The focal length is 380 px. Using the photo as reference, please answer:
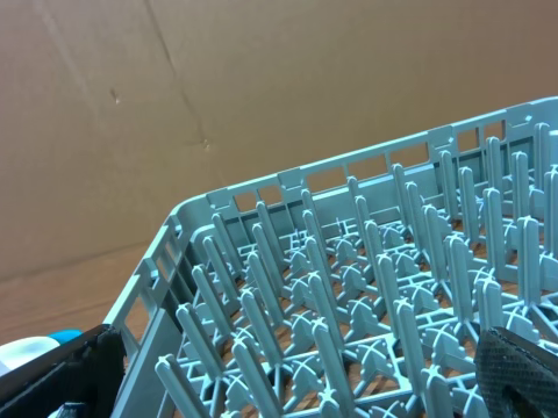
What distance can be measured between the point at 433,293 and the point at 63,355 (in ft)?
1.090

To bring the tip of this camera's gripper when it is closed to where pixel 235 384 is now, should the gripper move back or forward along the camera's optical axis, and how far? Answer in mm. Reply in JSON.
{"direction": "forward", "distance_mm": 212}

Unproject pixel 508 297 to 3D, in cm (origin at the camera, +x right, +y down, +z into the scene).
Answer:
(19.1, 7.4, 30.2)

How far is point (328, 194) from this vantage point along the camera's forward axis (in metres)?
0.474

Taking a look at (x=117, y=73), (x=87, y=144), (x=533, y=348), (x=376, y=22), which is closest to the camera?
(x=533, y=348)

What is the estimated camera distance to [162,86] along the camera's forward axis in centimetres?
56.5

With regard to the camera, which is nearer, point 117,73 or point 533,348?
point 533,348

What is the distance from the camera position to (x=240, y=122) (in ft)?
1.917

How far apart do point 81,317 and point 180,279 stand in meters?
0.195

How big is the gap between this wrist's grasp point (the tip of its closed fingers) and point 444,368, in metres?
0.224

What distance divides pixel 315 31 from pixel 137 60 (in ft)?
0.845

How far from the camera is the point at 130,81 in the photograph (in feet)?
1.849

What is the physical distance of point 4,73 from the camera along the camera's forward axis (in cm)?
56.5

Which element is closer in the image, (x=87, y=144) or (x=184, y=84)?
(x=184, y=84)

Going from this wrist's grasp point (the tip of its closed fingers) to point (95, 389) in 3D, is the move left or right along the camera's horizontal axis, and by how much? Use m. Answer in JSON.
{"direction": "left", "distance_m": 0.046}

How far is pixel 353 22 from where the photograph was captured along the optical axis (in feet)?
1.692

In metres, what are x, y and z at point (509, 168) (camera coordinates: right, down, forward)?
(0.277, -0.048, 0.435)

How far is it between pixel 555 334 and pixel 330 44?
441 mm

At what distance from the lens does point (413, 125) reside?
0.575 meters

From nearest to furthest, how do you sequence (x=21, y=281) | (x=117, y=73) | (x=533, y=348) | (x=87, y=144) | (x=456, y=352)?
(x=533, y=348) < (x=456, y=352) < (x=117, y=73) < (x=87, y=144) < (x=21, y=281)

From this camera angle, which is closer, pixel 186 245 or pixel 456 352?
pixel 456 352

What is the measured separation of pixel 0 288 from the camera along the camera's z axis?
710mm

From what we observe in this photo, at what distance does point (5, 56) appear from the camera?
554 millimetres

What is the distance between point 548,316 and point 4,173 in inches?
29.93

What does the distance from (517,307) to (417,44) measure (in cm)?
39.1

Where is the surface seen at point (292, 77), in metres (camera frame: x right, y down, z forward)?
(0.021, -0.193, 0.552)

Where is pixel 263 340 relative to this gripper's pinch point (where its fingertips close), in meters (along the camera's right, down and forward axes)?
(-0.017, 0.072, 0.211)
